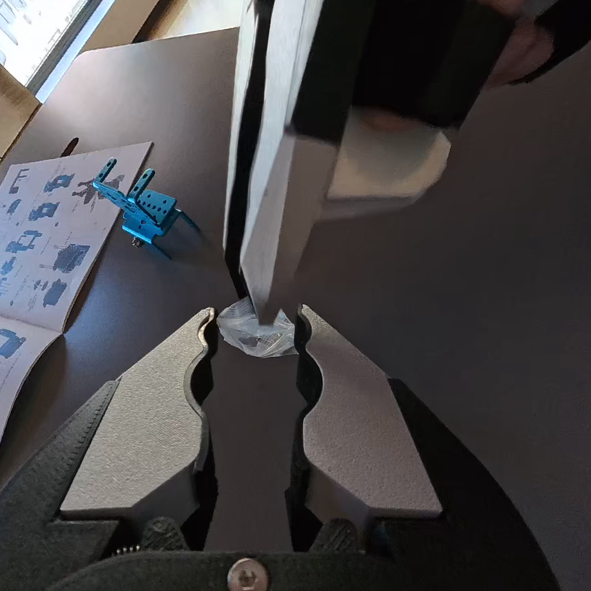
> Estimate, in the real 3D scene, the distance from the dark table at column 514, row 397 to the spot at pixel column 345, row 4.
About 15.1 centimetres.
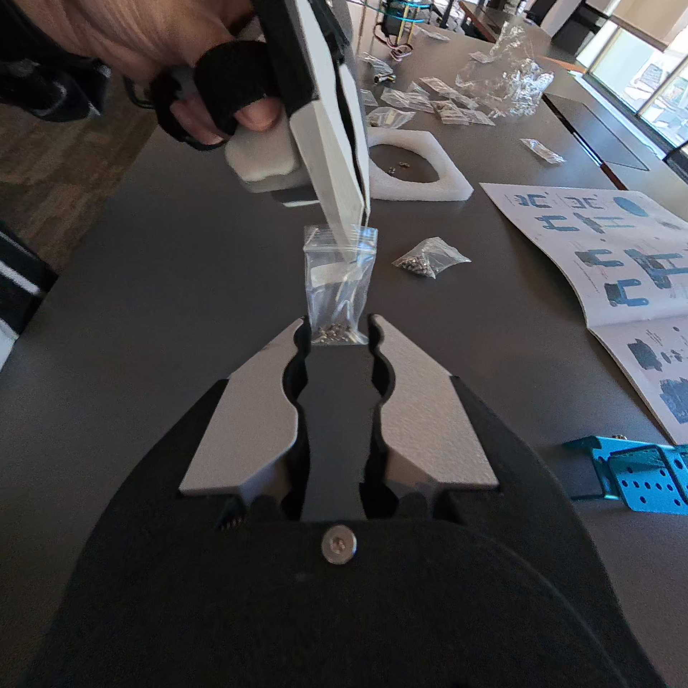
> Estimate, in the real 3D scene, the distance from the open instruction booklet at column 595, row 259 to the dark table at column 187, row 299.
About 36.2 centimetres.
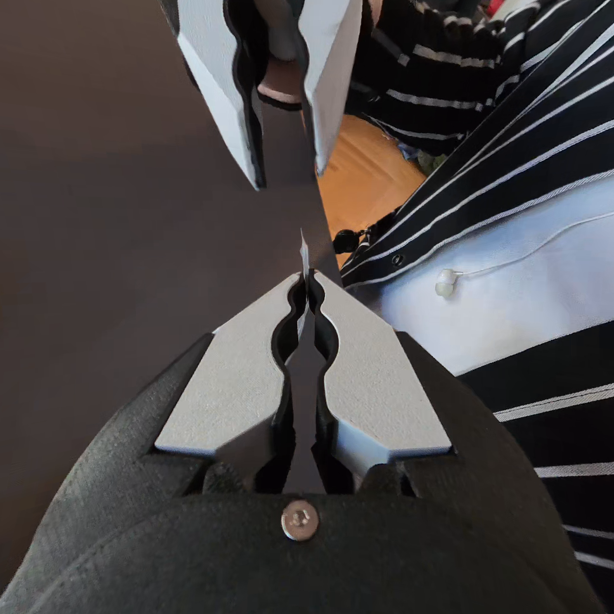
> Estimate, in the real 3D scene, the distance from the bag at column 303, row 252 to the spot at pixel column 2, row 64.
About 26.7 centimetres.
